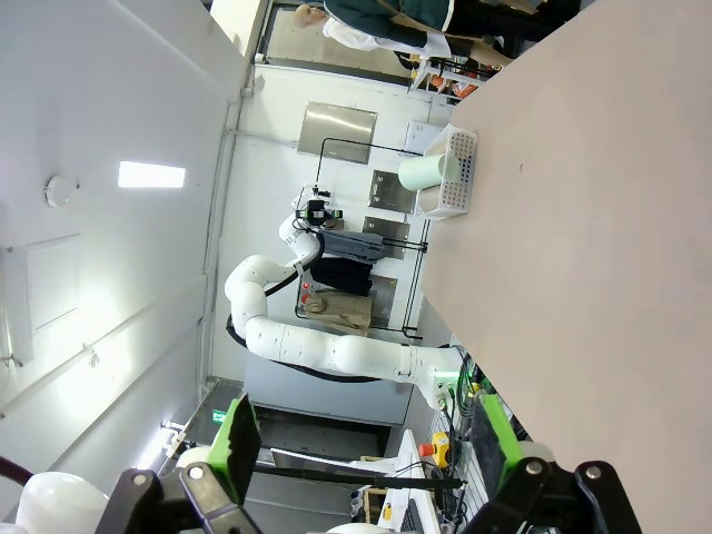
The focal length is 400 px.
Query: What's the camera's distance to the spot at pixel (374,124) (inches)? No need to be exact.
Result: 153 in or so.
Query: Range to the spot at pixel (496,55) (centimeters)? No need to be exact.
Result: Maybe 209 cm.
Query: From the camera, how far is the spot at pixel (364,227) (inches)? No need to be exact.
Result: 162 in from the camera.
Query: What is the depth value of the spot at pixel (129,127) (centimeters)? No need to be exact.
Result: Around 196 cm.
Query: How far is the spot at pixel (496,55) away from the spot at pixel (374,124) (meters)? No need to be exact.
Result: About 1.93 m, straight-line.
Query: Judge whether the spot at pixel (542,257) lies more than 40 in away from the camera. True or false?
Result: false
